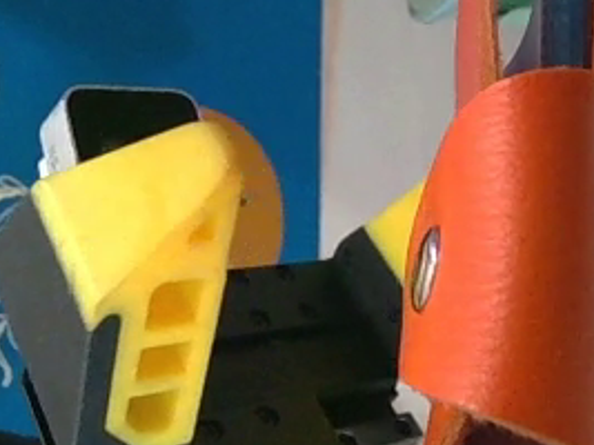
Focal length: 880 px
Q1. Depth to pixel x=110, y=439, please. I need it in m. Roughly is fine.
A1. 0.16 m.

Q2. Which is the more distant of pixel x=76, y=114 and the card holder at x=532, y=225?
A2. Pixel x=76, y=114.

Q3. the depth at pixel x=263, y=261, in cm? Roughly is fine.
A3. 72 cm.

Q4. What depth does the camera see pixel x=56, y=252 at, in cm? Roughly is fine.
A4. 16 cm.

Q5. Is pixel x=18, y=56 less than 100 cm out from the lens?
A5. Yes.

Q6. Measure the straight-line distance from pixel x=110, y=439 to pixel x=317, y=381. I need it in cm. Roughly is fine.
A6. 8 cm.

